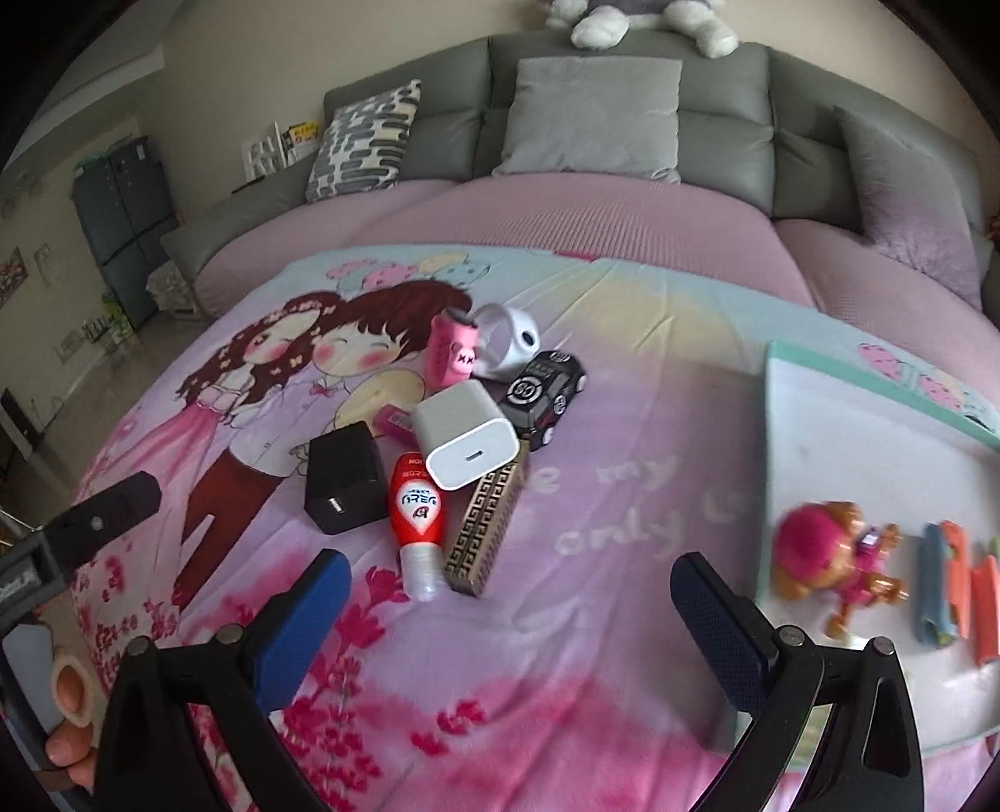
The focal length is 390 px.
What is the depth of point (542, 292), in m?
0.313
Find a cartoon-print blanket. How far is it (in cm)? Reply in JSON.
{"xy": [594, 624], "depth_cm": 14.4}
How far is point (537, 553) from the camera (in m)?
0.169
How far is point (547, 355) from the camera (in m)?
0.232
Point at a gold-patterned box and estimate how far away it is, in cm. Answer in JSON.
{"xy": [485, 531], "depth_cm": 16.2}
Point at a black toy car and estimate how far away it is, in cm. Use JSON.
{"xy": [544, 396], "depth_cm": 20.4}
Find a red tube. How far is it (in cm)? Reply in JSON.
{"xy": [416, 518], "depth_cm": 17.0}
